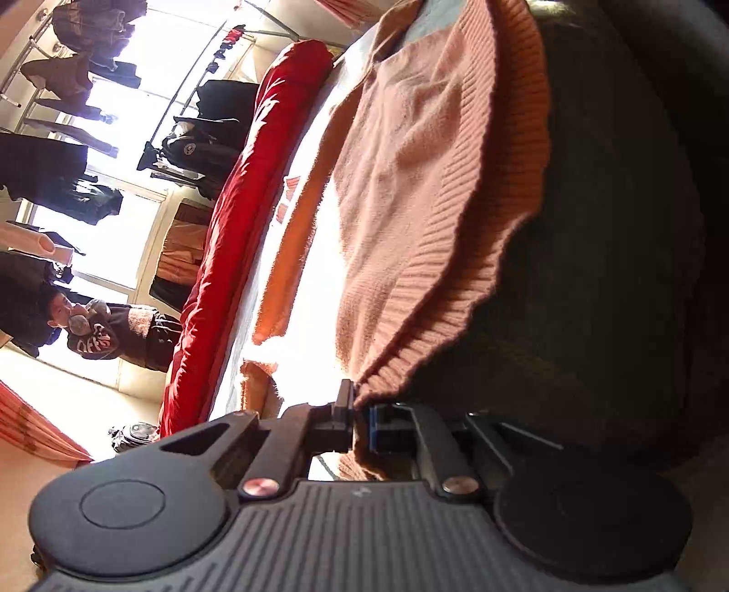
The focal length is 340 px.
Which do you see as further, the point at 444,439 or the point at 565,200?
the point at 565,200

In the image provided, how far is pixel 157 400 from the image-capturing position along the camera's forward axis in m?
2.322

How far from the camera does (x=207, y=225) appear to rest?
5.977 feet

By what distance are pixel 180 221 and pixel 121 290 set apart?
0.933m

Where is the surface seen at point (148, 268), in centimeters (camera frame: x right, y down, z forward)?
(-158.6, -29.2, 218.2)

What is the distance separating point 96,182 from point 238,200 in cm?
175.1

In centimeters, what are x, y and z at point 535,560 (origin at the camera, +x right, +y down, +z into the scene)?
(2.8, 4.1, 3.8)

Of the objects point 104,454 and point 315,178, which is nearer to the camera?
point 315,178

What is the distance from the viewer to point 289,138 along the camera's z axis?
2.937 feet

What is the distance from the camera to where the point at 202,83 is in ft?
6.498

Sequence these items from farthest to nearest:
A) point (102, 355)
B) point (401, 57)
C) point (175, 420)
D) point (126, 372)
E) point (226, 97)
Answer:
point (126, 372) → point (226, 97) → point (102, 355) → point (175, 420) → point (401, 57)

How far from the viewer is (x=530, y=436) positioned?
0.080 meters

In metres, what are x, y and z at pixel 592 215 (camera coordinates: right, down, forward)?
(0.112, -0.044, 0.132)

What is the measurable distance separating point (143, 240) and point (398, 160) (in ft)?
8.595

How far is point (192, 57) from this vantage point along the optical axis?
2011mm

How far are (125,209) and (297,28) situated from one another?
1894mm

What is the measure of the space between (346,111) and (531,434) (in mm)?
501

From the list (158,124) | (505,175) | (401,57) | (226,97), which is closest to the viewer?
(505,175)

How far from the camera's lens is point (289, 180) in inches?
22.17

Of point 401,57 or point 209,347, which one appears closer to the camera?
point 401,57

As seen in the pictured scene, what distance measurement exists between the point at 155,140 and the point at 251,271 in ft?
5.179

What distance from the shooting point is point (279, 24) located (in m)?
1.790

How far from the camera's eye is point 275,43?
210.3 centimetres
